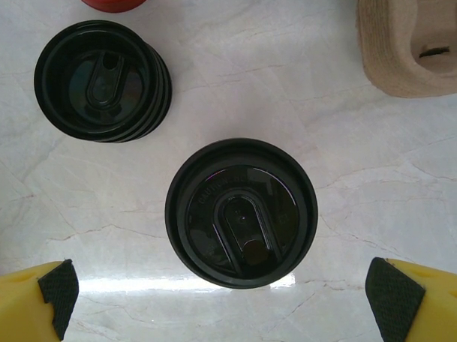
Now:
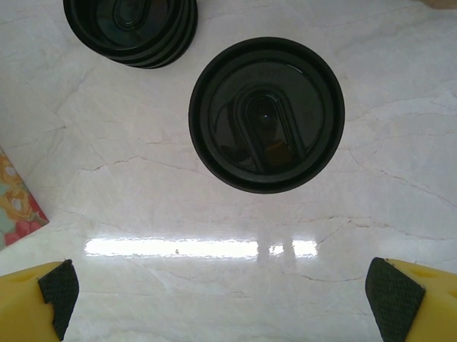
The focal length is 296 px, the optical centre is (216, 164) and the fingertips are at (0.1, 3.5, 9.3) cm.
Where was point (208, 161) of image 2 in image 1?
[186, 260]
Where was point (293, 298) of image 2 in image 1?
out of view
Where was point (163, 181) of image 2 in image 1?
[137, 250]
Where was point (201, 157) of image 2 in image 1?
[178, 255]
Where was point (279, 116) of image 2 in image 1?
[256, 218]
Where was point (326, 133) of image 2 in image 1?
[302, 235]
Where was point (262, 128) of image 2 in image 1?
[239, 228]
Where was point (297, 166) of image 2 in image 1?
[275, 270]
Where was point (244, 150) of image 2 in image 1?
[221, 251]
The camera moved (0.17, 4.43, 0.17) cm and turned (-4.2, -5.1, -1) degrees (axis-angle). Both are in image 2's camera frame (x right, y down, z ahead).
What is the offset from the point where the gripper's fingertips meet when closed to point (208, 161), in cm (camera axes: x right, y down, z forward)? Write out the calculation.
Same point in image 1: (186, 260)
Lens distortion: small
With the camera's turn undone = (186, 260) rotated by (4.2, 5.1, 1) degrees = (211, 236)
Shift in y = 236 − 161 = 75 px
Pixels from centre = 236 − 164 = 72 px
Depth = (focal length × move down − pixels from centre × move ahead) ÷ shift = (296 × 4.43 − 72 × 0.17) ÷ 75 = (1311.28 − 12.24) ÷ 75 = 1299.04 ÷ 75 = 17.3 cm
Right of the camera = (x − centre x) × depth ÷ focal length = (208 − 216) × 17.3 ÷ 296 = -0.5 cm
Down from the camera = (y − centre y) × depth ÷ focal length = (161 − 164) × 17.3 ÷ 296 = -0.2 cm
Offset = (right, down, depth) − fingertips = (-0.5, -0.2, 17.3) − (0.1, 3.5, 9.3) = (-0.6, -3.7, 8.0) cm
If I closed now, would that point be between the fingertips? no
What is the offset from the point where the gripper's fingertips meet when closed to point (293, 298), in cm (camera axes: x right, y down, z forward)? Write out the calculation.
Same point in image 1: out of view, so can't triangulate
Depth by eye ≈ 30.4 cm
Right of the camera = (x − centre x) × depth ÷ focal length = (293 − 216) × 30.4 ÷ 296 = 7.9 cm
Down from the camera = (y − centre y) × depth ÷ focal length = (298 − 164) × 30.4 ÷ 296 = 13.8 cm
Offset = (right, down, depth) − fingertips = (7.9, 13.8, 30.4) − (0.1, 3.5, 9.3) = (7.8, 10.3, 21.1) cm
If I closed now, would that point be between the fingertips? no
